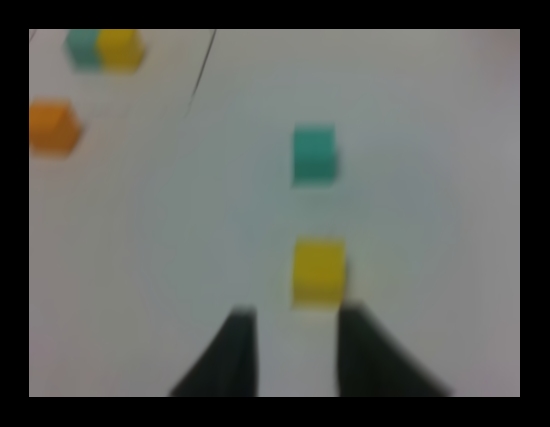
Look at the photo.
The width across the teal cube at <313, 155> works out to 3.8 cm.
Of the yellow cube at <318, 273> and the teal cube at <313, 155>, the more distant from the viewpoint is the teal cube.
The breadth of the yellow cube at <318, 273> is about 3.8 cm.
